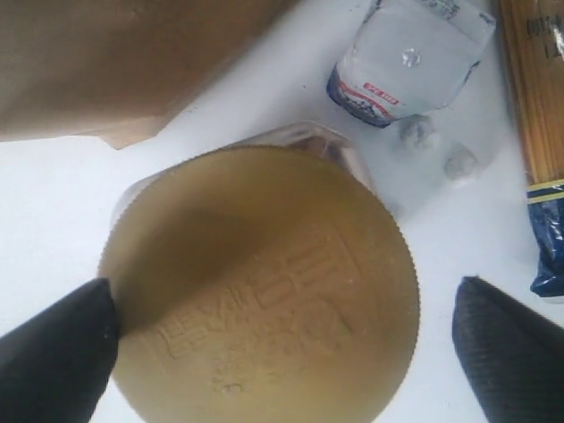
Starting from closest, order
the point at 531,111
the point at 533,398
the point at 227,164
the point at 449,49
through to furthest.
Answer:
the point at 533,398 → the point at 227,164 → the point at 449,49 → the point at 531,111

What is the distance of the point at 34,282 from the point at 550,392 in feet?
0.974

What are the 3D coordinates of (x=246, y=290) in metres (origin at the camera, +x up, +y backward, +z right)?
(-0.020, -0.112, -0.009)

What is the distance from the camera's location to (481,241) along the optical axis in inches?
11.17

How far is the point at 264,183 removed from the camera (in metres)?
0.111

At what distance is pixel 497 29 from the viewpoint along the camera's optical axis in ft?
0.885

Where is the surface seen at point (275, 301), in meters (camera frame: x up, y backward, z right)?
(-0.023, -0.112, -0.002)

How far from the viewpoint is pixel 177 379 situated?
0.378 ft

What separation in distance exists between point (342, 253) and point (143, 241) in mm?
51

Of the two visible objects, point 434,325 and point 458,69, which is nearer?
point 458,69

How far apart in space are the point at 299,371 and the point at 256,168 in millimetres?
53

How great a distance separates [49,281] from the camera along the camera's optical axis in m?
0.291

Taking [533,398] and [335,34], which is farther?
[335,34]

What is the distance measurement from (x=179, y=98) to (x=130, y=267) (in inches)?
4.94

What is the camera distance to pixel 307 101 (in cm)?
27.7

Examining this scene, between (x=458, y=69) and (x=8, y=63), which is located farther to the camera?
(x=458, y=69)

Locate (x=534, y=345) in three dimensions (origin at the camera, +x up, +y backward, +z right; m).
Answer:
(-0.026, -0.087, 0.048)

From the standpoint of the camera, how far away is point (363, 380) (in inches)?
4.56

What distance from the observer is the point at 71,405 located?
0.098 meters

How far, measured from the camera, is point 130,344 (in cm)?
11.5

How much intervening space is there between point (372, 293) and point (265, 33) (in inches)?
8.27

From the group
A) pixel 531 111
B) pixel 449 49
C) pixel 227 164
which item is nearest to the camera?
pixel 227 164
